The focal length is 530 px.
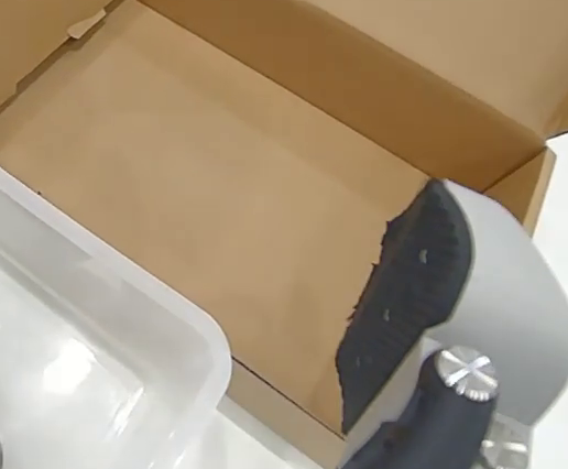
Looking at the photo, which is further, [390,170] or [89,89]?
[390,170]

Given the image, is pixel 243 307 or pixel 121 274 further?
pixel 243 307

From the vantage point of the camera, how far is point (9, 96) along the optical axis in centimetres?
30.3

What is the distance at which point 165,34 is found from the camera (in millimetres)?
366

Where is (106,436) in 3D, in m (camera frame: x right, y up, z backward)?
(-0.087, -0.101, -0.259)

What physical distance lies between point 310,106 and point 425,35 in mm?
89

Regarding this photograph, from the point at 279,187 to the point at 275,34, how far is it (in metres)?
0.103

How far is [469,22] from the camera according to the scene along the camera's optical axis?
323mm

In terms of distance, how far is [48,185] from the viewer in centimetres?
29.5

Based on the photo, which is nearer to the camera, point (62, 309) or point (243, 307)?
point (62, 309)

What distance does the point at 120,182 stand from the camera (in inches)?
12.26

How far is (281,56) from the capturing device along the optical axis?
1.189 feet

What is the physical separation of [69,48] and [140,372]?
0.729 feet

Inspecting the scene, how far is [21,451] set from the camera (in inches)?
9.53

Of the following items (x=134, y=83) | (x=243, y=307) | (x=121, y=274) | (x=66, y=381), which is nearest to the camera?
(x=121, y=274)

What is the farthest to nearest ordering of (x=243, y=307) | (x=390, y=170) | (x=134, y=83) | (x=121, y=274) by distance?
(x=390, y=170) > (x=134, y=83) > (x=243, y=307) > (x=121, y=274)

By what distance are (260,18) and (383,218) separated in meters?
0.153

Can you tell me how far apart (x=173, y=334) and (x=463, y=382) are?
0.148 m

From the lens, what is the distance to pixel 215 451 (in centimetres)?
27.4

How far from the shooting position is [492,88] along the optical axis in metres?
0.328

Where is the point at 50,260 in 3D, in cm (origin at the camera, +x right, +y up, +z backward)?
(-10.7, -1.3, -22.9)

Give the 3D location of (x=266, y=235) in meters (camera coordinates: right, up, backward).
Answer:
(-0.012, 0.000, -0.330)

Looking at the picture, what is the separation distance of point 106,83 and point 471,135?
0.766 ft
